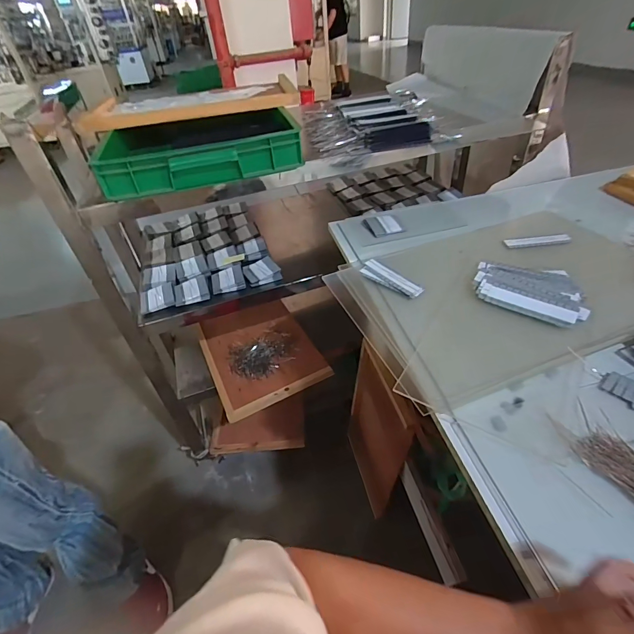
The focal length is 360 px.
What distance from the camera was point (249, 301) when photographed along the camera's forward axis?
114.8 cm

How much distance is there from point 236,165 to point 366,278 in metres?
0.307

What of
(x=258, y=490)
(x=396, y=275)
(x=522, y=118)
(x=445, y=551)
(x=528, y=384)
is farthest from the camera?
(x=258, y=490)

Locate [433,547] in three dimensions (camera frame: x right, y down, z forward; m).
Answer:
(0.258, 0.511, 0.808)

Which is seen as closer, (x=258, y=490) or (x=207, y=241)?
(x=207, y=241)

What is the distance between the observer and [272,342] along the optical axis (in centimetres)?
107.6

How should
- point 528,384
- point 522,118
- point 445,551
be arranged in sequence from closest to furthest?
point 528,384 < point 445,551 < point 522,118

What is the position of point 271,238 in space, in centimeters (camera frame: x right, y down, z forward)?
(-13.2, -22.6, 104.9)

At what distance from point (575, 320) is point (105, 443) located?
142.2cm

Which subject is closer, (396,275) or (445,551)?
(396,275)

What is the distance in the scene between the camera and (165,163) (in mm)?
608

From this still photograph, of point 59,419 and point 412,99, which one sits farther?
point 59,419

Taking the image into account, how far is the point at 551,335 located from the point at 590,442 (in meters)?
0.163

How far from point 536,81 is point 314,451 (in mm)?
1149

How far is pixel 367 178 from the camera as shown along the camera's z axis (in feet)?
4.166

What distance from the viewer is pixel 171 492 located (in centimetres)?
119.5

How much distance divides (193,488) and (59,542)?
0.475 m

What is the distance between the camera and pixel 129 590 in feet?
3.008

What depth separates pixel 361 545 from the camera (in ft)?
3.589

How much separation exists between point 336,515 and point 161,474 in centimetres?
58.9

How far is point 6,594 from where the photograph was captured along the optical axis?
0.896 metres

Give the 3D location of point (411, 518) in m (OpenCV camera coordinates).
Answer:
(0.241, 0.512, 0.928)

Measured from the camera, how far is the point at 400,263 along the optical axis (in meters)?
0.680
